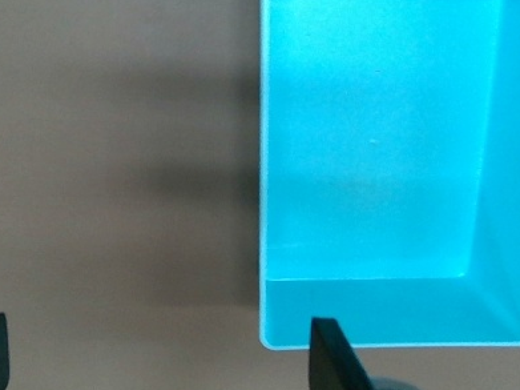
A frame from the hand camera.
Operator: Which way, up or down in the wrist camera picture, should the jaws move so they point straight at the box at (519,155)?
A) up
B) down
Robot: A) up
Operator: How far must the arm move sideways so the gripper is aligned with the box?
A) left by 0.30 metres
B) right by 0.30 metres
Robot: B) right by 0.30 metres
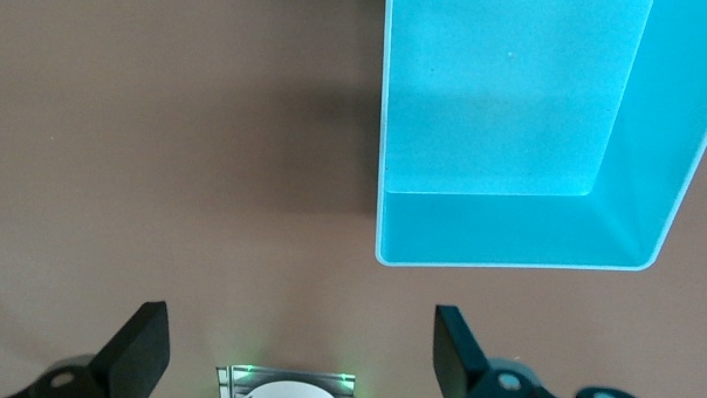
Operator: How far must the arm move sideways so the gripper is aligned with the box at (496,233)?
A) right by 0.16 metres
B) left by 0.16 metres
Robot: A) right by 0.16 metres
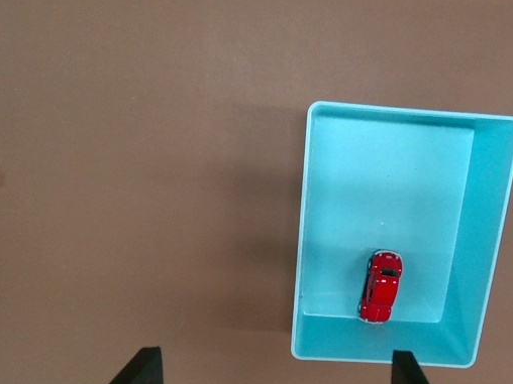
Operator: How far must the arm move sideways so the gripper is aligned with the box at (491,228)?
A) right by 0.24 metres
B) left by 0.24 metres
Robot: A) right by 0.24 metres
